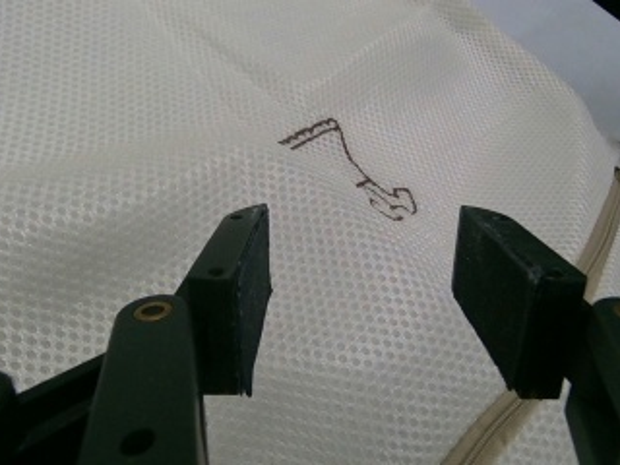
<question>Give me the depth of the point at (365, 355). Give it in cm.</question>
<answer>16.9cm</answer>
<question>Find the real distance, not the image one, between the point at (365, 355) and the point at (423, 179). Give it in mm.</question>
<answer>116mm</answer>
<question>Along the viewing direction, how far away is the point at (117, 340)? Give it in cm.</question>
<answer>6.7cm</answer>
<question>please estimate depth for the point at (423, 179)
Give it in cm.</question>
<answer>24.0cm</answer>
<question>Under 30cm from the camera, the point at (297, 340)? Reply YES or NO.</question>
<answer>YES</answer>
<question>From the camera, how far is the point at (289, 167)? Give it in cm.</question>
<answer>19.7cm</answer>
